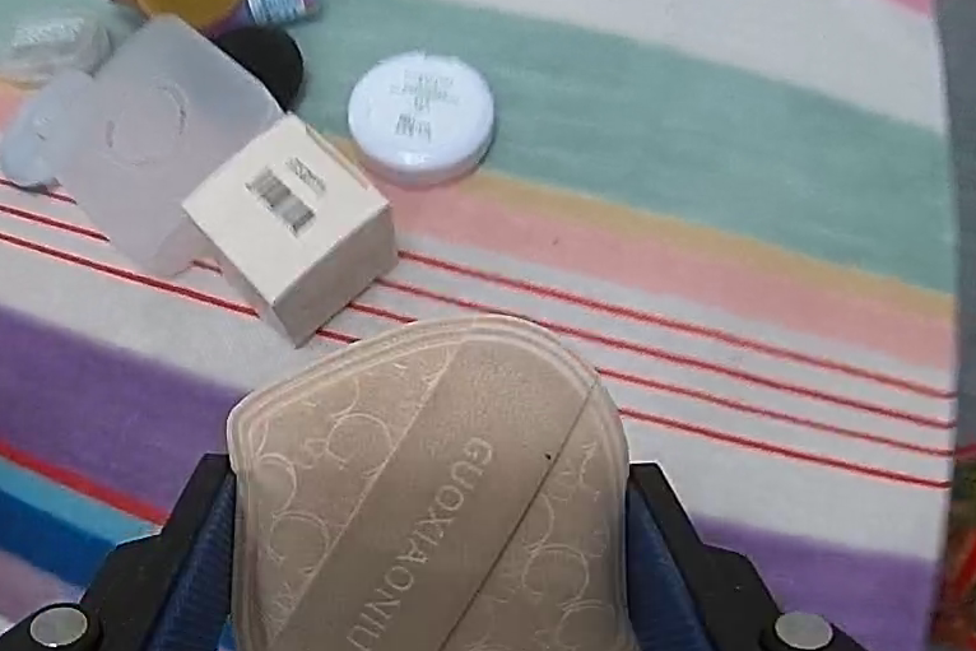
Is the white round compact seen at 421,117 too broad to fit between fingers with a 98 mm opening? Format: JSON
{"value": false}
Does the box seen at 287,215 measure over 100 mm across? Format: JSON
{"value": false}
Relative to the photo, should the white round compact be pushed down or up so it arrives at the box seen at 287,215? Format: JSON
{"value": "down"}
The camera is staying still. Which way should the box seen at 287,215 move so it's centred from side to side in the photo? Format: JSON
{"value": "right"}
